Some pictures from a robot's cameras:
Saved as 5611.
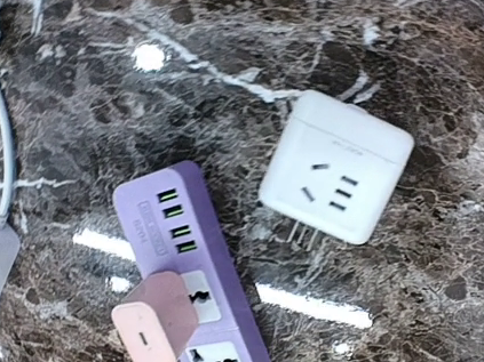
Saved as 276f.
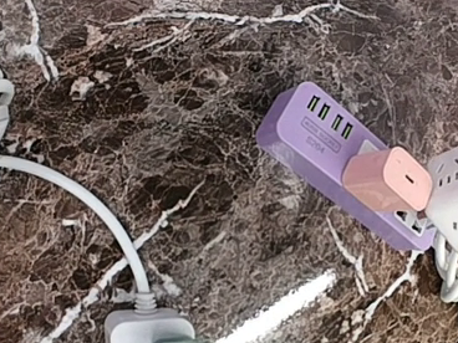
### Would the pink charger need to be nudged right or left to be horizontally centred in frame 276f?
Left

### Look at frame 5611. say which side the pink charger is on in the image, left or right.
Left

